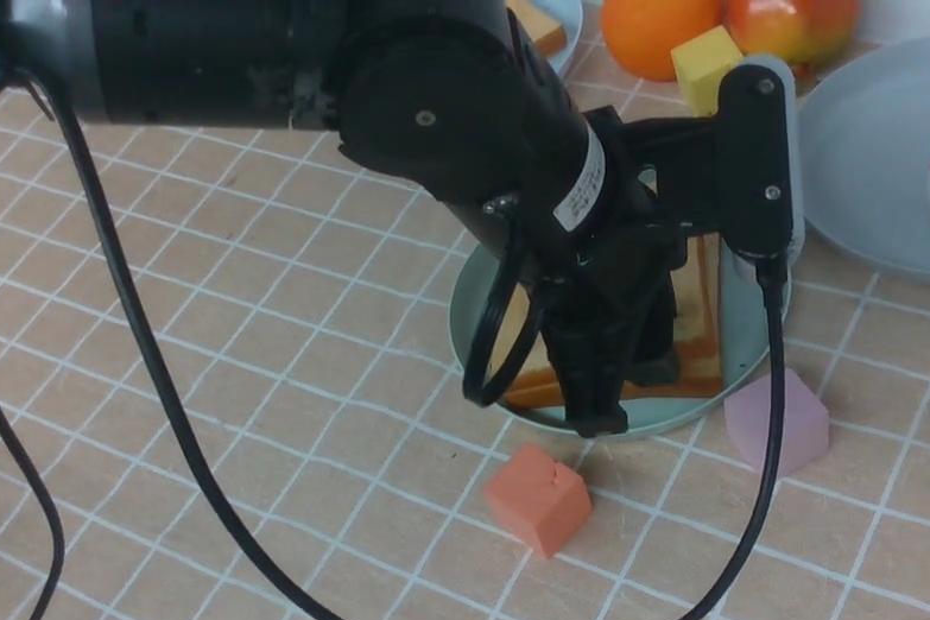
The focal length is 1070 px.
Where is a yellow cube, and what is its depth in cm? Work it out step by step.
Pixel: (706, 57)
Opposite edges: (681, 87), (742, 57)
Size in the image = √((742 - 681)² + (87 - 57)²) = 68 px
True size ≈ 4.0 cm
Depth = focal length · true size / size in the image = 1070 · 4.0 / 68 = 62.9 cm
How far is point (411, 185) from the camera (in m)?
0.701
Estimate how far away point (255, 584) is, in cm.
55.8
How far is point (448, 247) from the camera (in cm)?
66.2
